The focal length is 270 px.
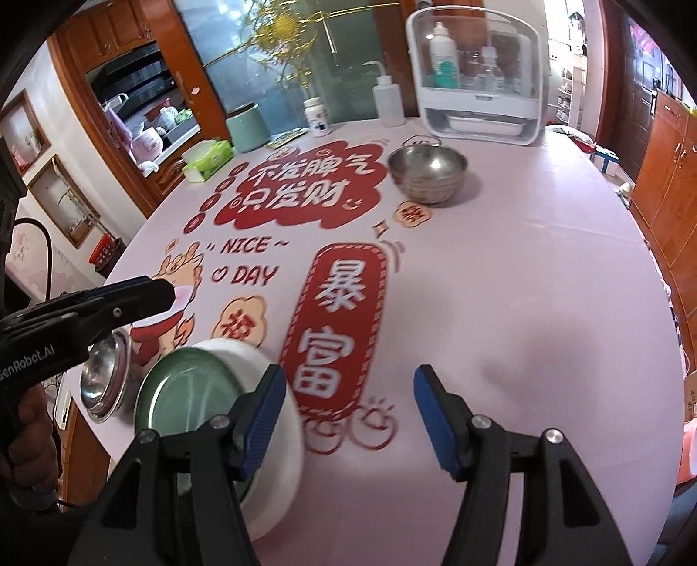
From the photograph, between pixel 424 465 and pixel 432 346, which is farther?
pixel 432 346

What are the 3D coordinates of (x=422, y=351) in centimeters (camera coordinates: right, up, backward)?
(6.7, -4.8, -23.7)

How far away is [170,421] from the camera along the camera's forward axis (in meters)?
0.213

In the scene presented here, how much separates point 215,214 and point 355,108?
47.2 centimetres

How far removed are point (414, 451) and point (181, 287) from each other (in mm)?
405

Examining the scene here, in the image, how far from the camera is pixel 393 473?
184 mm

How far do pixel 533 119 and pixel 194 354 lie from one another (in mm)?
661

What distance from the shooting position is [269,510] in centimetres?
16.4

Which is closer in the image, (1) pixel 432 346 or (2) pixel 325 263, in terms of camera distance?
(1) pixel 432 346

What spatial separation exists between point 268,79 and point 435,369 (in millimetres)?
837

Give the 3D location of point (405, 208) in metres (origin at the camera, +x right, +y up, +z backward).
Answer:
(0.078, 0.127, -0.349)

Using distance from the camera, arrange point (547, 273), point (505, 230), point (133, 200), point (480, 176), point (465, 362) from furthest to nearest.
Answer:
point (133, 200), point (480, 176), point (505, 230), point (547, 273), point (465, 362)

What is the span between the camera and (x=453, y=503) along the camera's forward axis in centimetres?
15.6

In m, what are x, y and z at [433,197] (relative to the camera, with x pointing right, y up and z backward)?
(0.107, 0.132, -0.312)

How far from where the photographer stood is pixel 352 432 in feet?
0.690

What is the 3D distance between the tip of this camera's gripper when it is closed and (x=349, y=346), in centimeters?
12.8

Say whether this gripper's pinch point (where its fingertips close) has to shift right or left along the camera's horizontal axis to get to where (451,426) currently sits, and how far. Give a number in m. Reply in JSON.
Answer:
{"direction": "right", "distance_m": 0.032}

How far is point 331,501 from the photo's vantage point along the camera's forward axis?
0.179 meters

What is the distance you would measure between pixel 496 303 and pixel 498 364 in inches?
2.58

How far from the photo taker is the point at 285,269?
33.4 cm

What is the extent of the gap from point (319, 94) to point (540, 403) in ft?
2.670

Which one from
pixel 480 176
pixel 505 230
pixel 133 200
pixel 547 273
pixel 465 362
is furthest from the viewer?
pixel 133 200

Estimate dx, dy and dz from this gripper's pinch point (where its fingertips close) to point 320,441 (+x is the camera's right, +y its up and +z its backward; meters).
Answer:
(-0.027, -0.088, -0.082)

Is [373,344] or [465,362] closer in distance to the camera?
[465,362]

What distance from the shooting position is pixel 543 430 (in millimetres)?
166

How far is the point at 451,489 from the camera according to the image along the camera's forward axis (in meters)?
0.164

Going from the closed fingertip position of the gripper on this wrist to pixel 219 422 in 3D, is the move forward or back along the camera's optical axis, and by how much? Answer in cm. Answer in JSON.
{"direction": "back", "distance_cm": 5.5}
